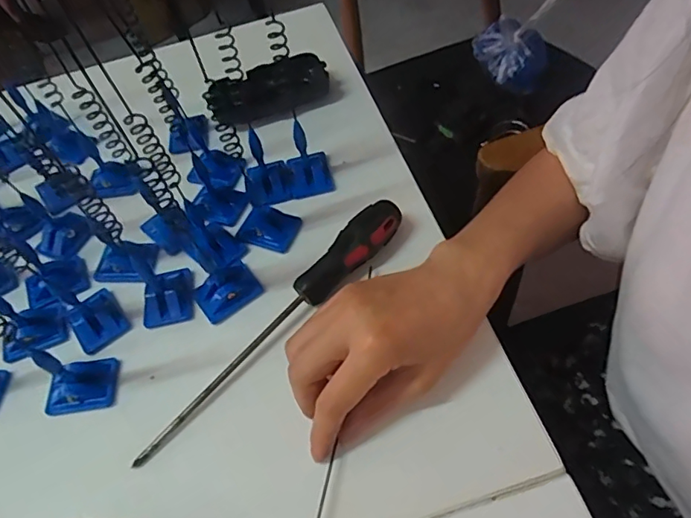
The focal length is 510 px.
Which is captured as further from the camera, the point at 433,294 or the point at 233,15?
the point at 233,15

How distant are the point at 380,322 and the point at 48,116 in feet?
1.36

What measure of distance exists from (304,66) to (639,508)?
0.46 meters

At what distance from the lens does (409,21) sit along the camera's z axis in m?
1.54

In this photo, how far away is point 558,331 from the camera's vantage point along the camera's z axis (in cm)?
53.8

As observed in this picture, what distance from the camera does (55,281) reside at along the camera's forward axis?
0.39 metres

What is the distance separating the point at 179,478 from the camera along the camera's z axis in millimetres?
312

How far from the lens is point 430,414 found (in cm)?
31.2

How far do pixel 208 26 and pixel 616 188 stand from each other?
187.2 centimetres

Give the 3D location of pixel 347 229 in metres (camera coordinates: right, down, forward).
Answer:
(0.001, -0.021, 0.371)

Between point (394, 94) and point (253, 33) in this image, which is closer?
point (253, 33)

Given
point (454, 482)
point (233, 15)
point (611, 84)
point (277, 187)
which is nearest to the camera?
point (454, 482)

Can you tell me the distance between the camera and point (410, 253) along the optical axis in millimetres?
384

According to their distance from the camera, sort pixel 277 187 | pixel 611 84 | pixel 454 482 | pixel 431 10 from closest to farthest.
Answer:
pixel 454 482 → pixel 611 84 → pixel 277 187 → pixel 431 10

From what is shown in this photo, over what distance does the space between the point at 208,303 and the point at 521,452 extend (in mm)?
228

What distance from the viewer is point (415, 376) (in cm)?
29.1

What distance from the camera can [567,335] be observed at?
526mm

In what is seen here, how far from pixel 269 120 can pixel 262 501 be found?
1.059ft

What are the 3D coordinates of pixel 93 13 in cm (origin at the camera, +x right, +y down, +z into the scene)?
(-84.9, -82.9, 172.1)

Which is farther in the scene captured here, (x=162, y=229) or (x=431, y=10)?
(x=431, y=10)

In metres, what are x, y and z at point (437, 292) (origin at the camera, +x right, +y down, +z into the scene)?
(0.054, 0.019, 0.298)

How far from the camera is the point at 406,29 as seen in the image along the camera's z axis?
1550mm

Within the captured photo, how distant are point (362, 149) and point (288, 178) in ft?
0.24
